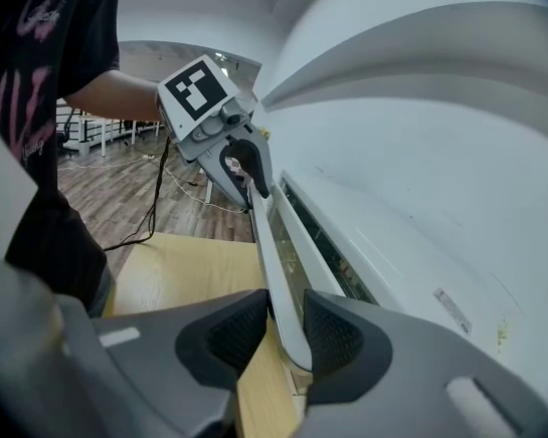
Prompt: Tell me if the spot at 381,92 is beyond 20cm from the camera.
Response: yes

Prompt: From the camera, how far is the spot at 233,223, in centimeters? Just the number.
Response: 177.8

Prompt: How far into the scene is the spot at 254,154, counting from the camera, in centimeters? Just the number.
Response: 21.7

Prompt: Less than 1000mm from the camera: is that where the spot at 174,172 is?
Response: no

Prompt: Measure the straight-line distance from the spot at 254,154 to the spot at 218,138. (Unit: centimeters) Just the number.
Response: 5.7

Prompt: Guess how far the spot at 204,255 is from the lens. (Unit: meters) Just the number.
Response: 0.398

